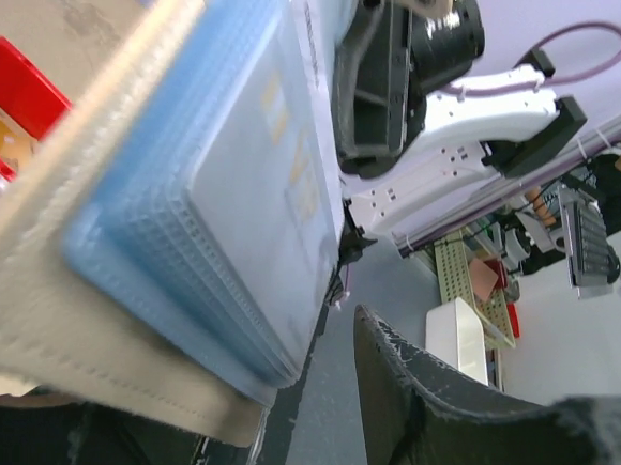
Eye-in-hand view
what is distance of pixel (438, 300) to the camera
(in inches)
Somewhere near 39.5 in.
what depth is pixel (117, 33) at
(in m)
Depth: 0.667 m.
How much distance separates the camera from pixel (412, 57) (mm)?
I'd estimate 266 mm.
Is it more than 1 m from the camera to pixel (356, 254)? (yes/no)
no
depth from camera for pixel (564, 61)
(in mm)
Depth: 699 mm.
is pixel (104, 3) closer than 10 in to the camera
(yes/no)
no
